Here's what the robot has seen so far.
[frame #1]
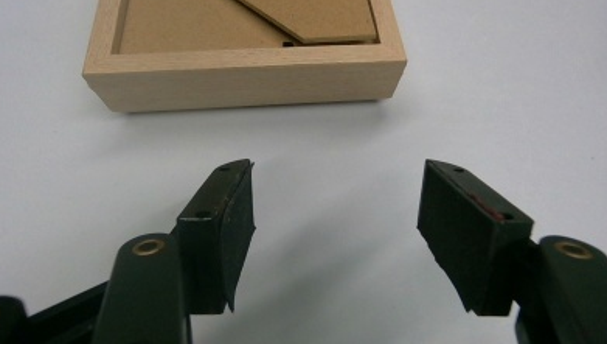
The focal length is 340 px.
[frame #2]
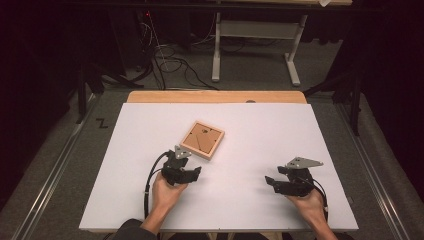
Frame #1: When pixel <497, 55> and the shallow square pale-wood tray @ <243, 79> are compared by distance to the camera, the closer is the shallow square pale-wood tray @ <243, 79>.
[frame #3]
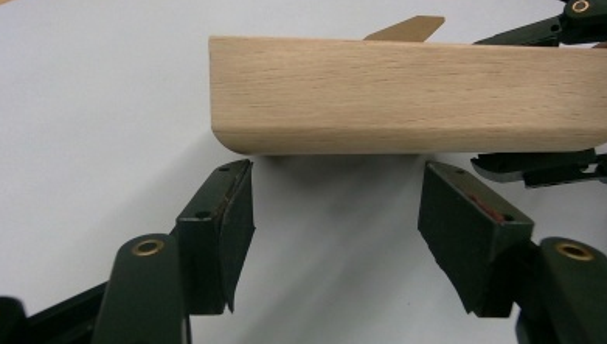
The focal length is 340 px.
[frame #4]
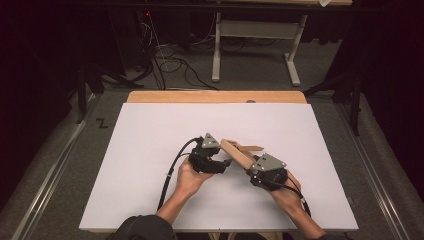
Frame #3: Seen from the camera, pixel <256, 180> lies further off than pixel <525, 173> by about 0.065 m.
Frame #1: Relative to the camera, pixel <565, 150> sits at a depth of 0.155 m.
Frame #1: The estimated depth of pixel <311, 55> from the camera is 0.126 m.
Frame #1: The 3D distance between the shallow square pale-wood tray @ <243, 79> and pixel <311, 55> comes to 0.028 m.
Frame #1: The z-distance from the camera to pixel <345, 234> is 0.131 m.
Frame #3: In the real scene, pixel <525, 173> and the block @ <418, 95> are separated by 0.067 m, point to point.
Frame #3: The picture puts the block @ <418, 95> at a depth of 0.092 m.
